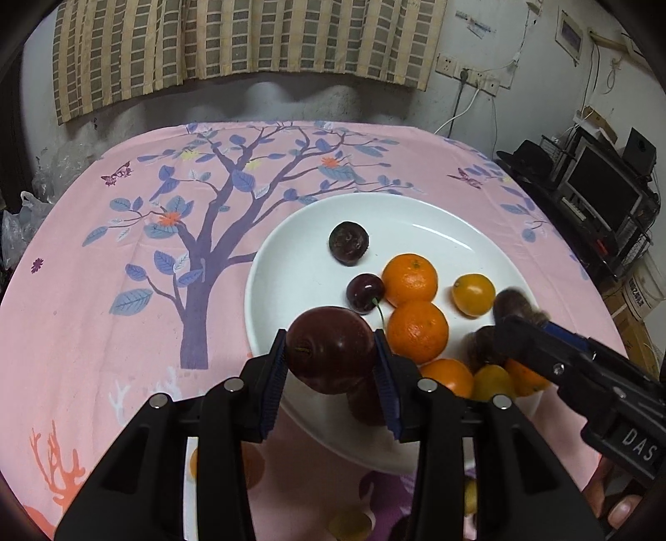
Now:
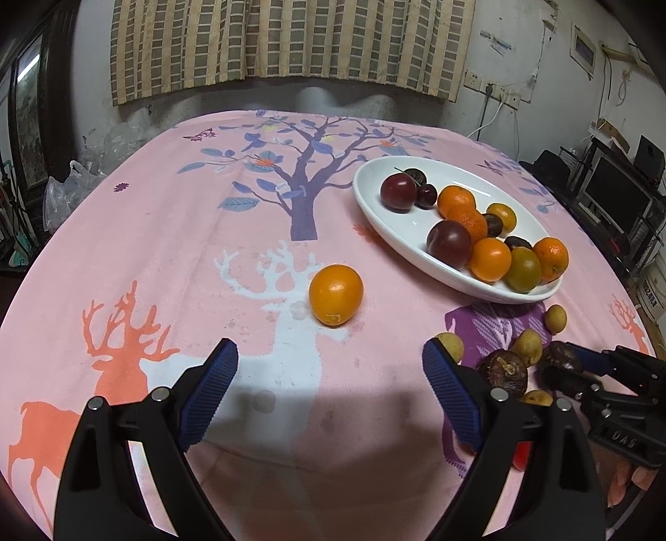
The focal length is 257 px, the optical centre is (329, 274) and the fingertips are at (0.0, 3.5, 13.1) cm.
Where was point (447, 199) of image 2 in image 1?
[395, 283]
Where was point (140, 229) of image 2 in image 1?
[50, 340]
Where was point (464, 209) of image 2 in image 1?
[416, 311]
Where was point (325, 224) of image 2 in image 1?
[218, 340]
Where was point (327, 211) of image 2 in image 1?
[223, 313]
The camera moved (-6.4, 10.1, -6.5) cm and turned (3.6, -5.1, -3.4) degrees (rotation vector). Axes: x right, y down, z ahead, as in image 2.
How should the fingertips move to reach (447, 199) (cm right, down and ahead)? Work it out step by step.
In image 1: (395, 283)
Lens distortion: too large to triangulate
Depth by eye: about 24.6 cm
Right of the camera: about 12.6 cm
Down from the camera: about -8.0 cm
Offset = (right, down, depth) - fingertips = (12.6, -8.0, 24.6) - (0.0, 3.5, 13.1) = (12.6, -11.5, 11.5) cm
Between the fingers? no
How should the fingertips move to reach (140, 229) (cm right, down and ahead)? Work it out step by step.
In image 1: (50, 340)
Lens distortion: too large to triangulate
Depth by eye: about 20.5 cm
Right of the camera: about -19.2 cm
Down from the camera: about -4.5 cm
Offset = (right, down, depth) - fingertips = (-19.2, -4.5, 20.5) - (0.0, 3.5, 13.1) = (-19.2, -8.0, 7.4) cm
Between the fingers? no
